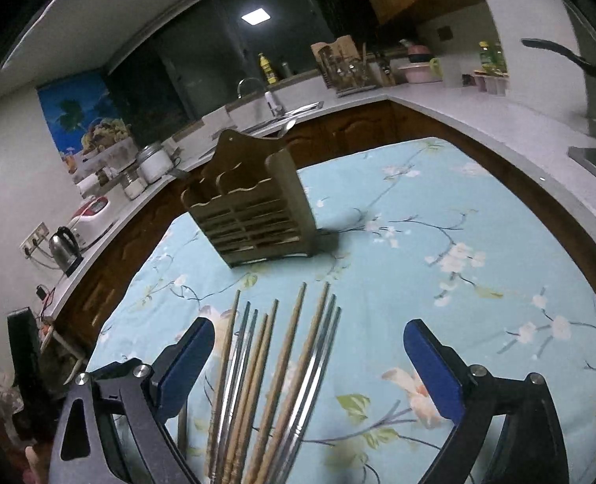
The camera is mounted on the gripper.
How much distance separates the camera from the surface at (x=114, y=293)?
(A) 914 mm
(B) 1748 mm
A
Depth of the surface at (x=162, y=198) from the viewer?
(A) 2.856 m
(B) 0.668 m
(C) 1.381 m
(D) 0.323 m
C
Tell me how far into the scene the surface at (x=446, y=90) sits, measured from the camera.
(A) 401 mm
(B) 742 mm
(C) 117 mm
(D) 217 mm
B
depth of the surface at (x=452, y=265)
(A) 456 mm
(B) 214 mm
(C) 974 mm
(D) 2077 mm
B
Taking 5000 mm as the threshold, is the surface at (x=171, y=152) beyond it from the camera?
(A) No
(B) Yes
A
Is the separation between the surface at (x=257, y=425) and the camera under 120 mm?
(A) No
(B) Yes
A
